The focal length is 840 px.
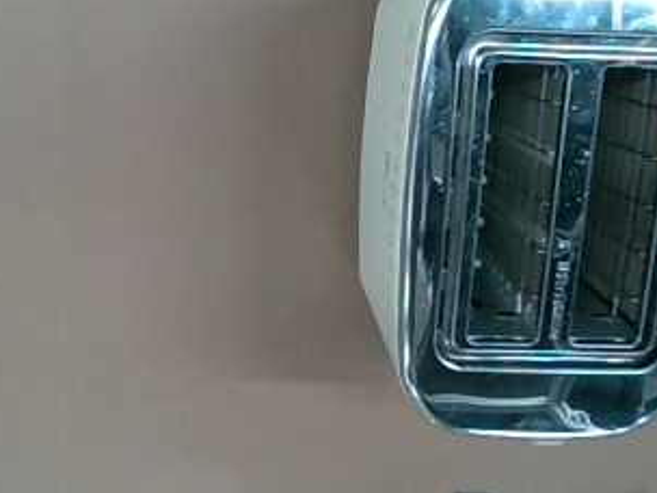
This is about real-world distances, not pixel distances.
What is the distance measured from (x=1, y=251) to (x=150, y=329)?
11.8 cm

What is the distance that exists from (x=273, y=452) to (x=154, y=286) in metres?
0.16

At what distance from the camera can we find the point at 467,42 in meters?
0.38

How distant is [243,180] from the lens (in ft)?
1.87

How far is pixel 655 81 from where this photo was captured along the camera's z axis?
0.41 m

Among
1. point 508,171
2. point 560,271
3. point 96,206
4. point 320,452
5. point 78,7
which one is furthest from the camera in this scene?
point 320,452

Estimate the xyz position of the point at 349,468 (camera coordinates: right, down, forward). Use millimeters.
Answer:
(14, 167, 643)

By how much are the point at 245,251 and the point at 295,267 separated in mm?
37

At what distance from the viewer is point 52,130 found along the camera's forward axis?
1.798 ft

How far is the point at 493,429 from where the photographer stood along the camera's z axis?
0.44m

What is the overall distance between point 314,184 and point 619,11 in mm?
250

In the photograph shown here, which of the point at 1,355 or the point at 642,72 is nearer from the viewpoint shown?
the point at 642,72

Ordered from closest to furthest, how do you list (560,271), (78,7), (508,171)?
(560,271), (508,171), (78,7)

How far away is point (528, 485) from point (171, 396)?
0.924 feet

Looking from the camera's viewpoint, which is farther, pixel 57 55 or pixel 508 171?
pixel 57 55

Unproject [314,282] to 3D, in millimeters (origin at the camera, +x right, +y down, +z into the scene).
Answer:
(-11, 25, 597)

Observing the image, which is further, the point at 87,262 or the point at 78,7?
the point at 87,262

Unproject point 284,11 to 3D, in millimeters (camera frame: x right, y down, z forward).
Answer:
(-29, -154, 541)

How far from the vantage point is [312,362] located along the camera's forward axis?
61.5cm

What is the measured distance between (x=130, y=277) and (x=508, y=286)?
0.877 feet

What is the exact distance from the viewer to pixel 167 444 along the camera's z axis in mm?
623

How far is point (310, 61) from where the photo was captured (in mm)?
553

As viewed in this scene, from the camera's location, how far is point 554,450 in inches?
25.79
